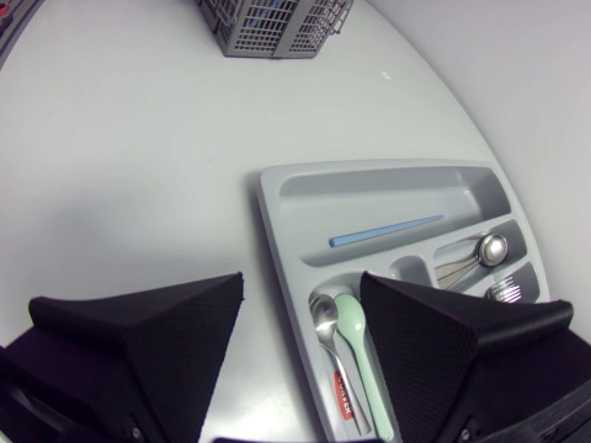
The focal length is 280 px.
Q1. I'd like to know how much farther the surface at [511, 95] is than the green spoon at [362, 357] from where the camera is. A rough figure will do. Reply in plain English.
A1. The depth offset of the surface at [511, 95] relative to the green spoon at [362, 357] is 0.24 m.

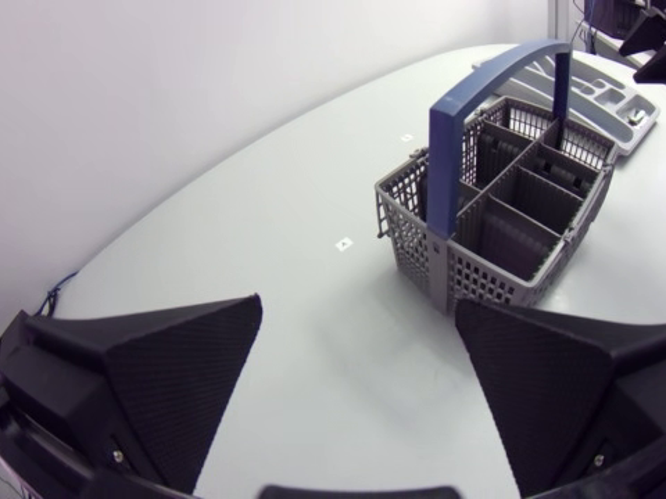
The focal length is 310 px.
Q2. I'd like to know how much farther the surface at [475, 477] is than the surface at [522, 54] from where the camera is. A rough figure will do. Reply in plain English.
A2. The depth offset of the surface at [475, 477] relative to the surface at [522, 54] is 0.03 m.

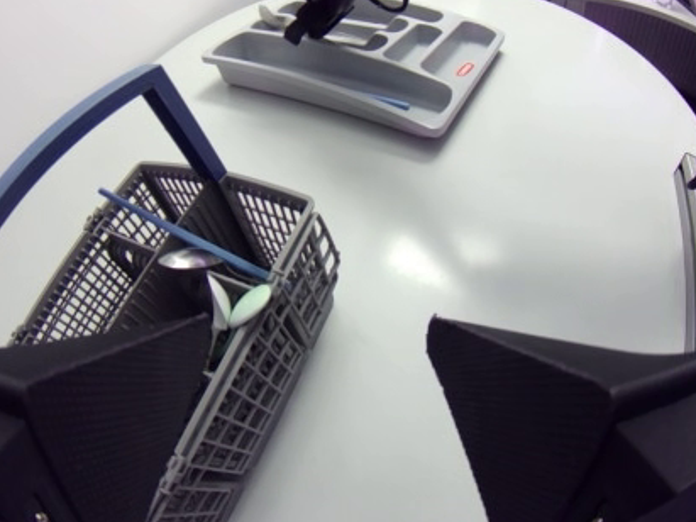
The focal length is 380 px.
Q3. I'd like to know how much farther the surface at [508, 68] is than the surface at [315, 280] from where the camera is. A rough figure will do. Reply in plain English.
A3. The depth offset of the surface at [508, 68] relative to the surface at [315, 280] is 0.23 m.

